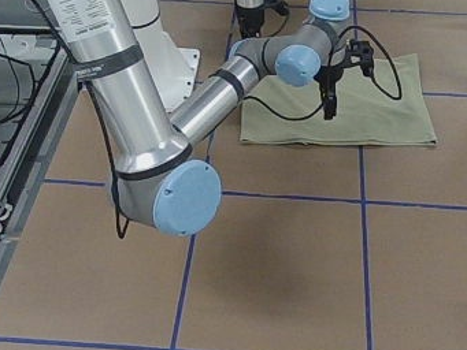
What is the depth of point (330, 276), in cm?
112.1
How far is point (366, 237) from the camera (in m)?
1.181
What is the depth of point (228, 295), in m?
1.089
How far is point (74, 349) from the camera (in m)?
1.018
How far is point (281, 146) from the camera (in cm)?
134.1
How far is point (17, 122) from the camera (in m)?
2.358
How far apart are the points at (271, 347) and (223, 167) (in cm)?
48.6
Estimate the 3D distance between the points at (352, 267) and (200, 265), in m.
0.340
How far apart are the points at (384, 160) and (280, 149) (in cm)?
27.3
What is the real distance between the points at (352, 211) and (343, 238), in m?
0.084
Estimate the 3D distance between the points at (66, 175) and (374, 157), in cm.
78.8
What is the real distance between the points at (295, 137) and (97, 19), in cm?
77.5
